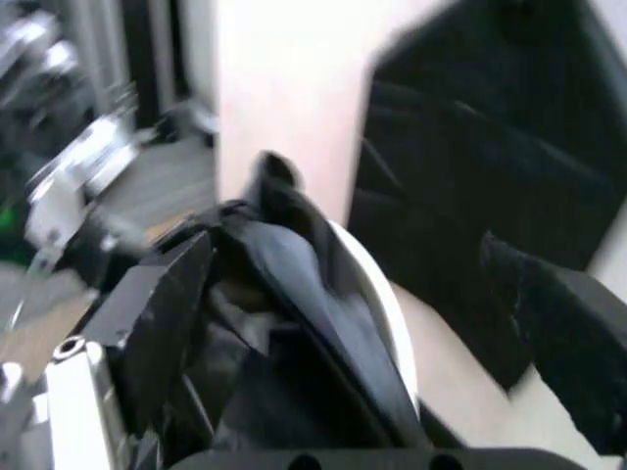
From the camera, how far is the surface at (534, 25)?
31.4 cm
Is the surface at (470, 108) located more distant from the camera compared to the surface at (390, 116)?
no
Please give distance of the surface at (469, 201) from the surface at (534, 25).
15.2 cm
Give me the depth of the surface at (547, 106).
32.1 cm
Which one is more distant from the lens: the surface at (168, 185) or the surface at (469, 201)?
the surface at (168, 185)
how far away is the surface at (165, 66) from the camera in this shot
109.5 cm
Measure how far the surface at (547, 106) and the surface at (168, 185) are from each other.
99.7 cm
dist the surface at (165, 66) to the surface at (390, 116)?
96.1 cm
